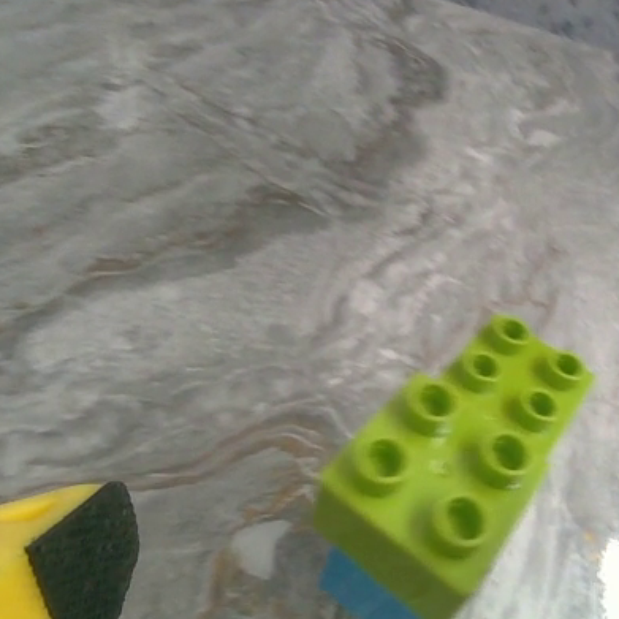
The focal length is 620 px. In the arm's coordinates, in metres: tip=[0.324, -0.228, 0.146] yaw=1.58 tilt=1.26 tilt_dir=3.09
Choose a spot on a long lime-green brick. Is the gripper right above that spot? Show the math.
Long lime-green brick: pixel (426, 493)
Where the gripper would land: (395, 547)
Gap right in the picture ~ 0.005 m
Gap up in the picture ~ 0.010 m
Picture right, in the arm's axes = (cos(yaw), sin(yaw)) = (cos(1.58), sin(1.58)) = (-0.009, 1.000)
Picture up, in the arm's axes = (-sin(yaw), cos(yaw)) = (-1.000, -0.009)
Move = gap right * picture right + gap up * picture up = 0.005 * (-0.009, 1.000) + 0.010 * (-1.000, -0.009) = (-0.010, 0.005) m
Target = tip + move = (0.324, -0.228) + (-0.010, 0.005) = (0.314, -0.223) m
Distance to move = sqrt((-0.010)**2 + 0.005**2) = 0.011 m
Lined up (within 0.02 m)? 0.011 < 0.02, so yes
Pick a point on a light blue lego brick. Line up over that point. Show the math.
Light blue lego brick: pixel (345, 580)
Where the gripper would land: (395, 547)
Gap right in the picture ~ -0.002 m
Gap up in the picture ~ 0.022 m (measured in the arm's xy plane; from this camera angle, the point appears below the landing spot)
Picture right, in the arm's axes = (cos(yaw), sin(yaw)) = (cos(1.58), sin(1.58)) = (-0.009, 1.000)
Picture up, in the arm's axes = (-sin(yaw), cos(yaw)) = (-1.000, -0.009)
Move = gap right * picture right + gap up * picture up = -0.002 * (-0.009, 1.000) + 0.022 * (-1.000, -0.009) = (-0.022, -0.002) m
Target = tip + move = (0.324, -0.228) + (-0.022, -0.002) = (0.302, -0.230) m
Distance to move = sqrt((-0.022)**2 + (-0.002)**2) = 0.022 m
Lined up before the move (within 0.02 m)? 0.022 >= 0.02, so no
